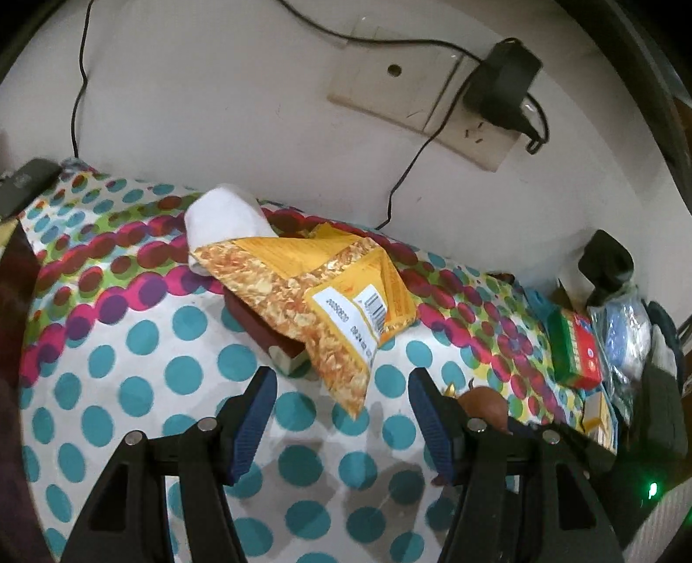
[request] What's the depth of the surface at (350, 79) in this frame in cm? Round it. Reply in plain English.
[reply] Estimated at 17 cm.
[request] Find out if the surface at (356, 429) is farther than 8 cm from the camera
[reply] yes
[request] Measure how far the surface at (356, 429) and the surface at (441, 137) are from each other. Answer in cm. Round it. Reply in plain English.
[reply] approx 24 cm
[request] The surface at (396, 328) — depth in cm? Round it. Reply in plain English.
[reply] I'd estimate 19 cm.
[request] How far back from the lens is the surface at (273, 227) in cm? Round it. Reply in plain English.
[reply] It's about 23 cm away.
